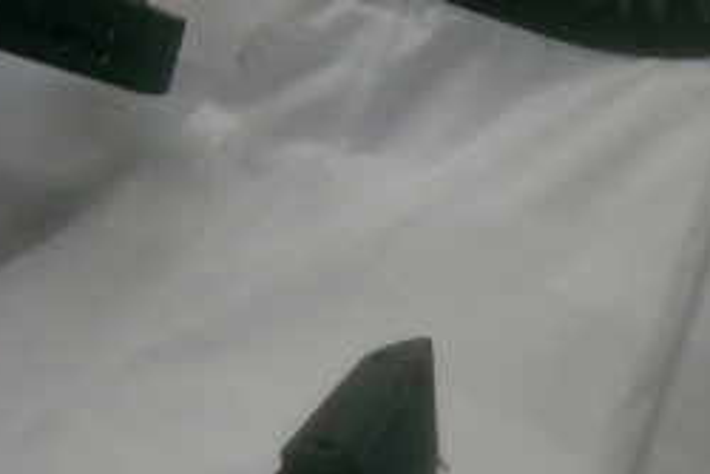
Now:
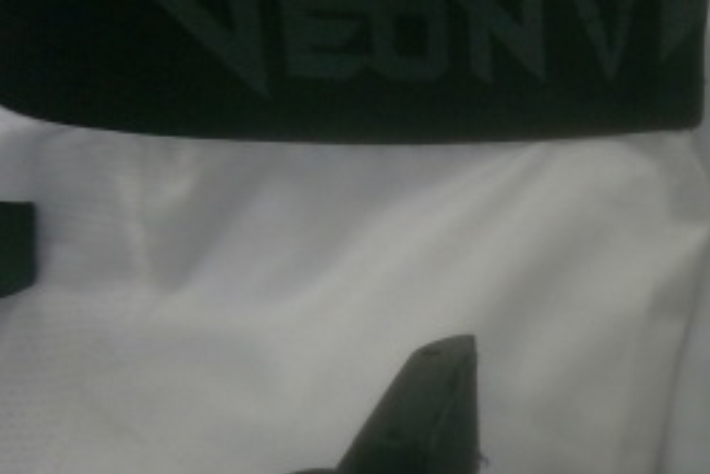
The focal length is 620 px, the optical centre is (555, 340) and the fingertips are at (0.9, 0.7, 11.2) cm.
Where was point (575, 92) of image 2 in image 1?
[681, 23]
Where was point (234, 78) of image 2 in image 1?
out of view
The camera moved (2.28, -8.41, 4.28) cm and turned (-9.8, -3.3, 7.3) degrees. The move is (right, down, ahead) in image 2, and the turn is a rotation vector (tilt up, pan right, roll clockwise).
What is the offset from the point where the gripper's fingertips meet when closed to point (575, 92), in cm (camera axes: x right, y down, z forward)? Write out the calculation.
Match in image 1: (681, 23)
Lens distortion: small
With the camera's turn undone = (681, 23) rotated by (9.8, 3.3, -7.3) degrees = (681, -149)
Disparity in y = -149 − 92 = -241 px
Pixels from centre = -149 − 340 = -489 px
Depth = (focal length × move down − pixels from centre × move ahead) / disparity = (620 × (-8.41) − (-489) × 4.28) / (-241) = (-5214.2 − (-2092.92)) / (-241) = -3121.28 / (-241) = 13.0 cm
Right of the camera = (x − centre x) × depth / focal length = (575 − 555) × 13.0 / 620 = 0.4 cm
Down from the camera = (y − centre y) × depth / focal length = (92 − 340) × 13.0 / 620 = -5.2 cm
Offset = (right, down, depth) − fingertips = (0.4, -5.2, 13.0) − (0.9, 0.7, 11.2) = (-0.5, -5.9, 1.8) cm
Is that point where the fingertips would close? no
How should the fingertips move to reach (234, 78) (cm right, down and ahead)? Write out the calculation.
Match in image 1: out of view, so can't triangulate
Depth by eye ≈ 12.3 cm
Right of the camera = (x − centre x) × depth / focal length = (234 − 555) × 12.3 / 620 = -6.4 cm
Down from the camera = (y − centre y) × depth / focal length = (78 − 340) × 12.3 / 620 = -5.2 cm
Offset = (right, down, depth) − fingertips = (-6.4, -5.2, 12.3) − (0.9, 0.7, 11.2) = (-7.3, -5.9, 1.1) cm
Is that point where the fingertips would close? no
